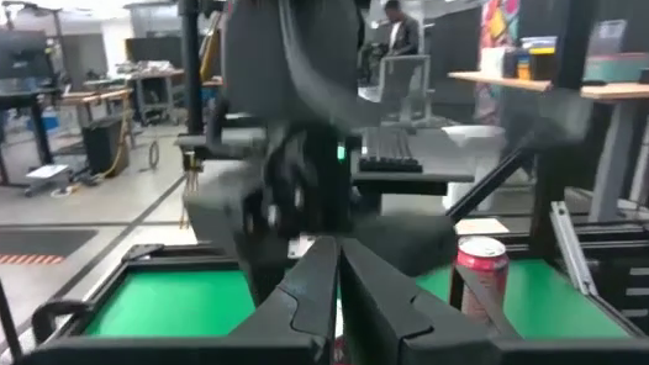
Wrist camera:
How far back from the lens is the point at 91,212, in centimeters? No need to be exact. 319 cm
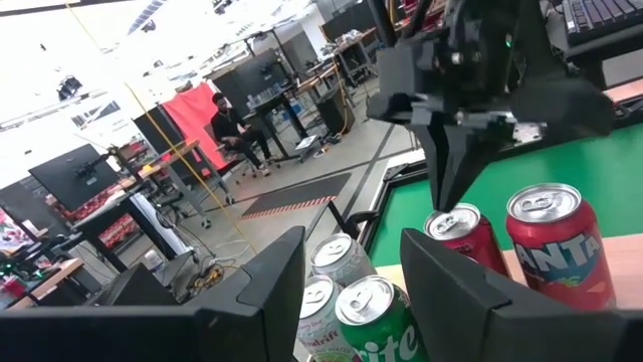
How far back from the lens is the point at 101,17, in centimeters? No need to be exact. 441 cm
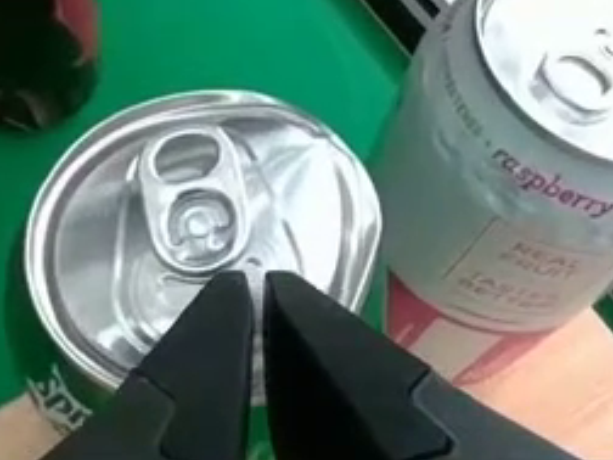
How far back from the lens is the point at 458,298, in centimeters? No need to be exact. 19 cm
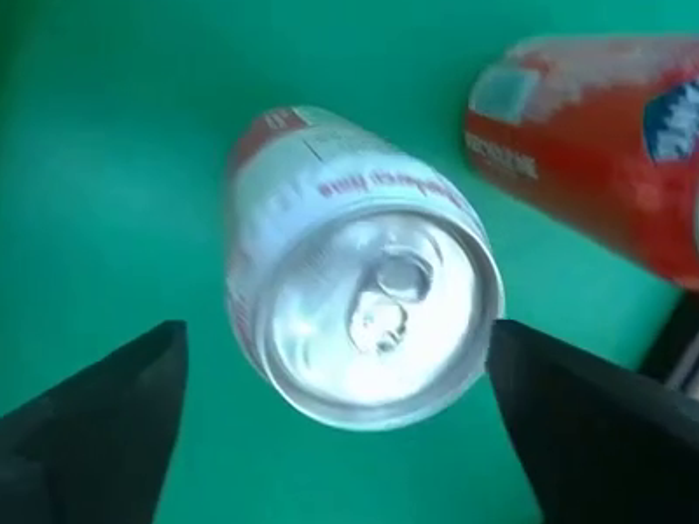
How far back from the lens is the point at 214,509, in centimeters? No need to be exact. 29 cm
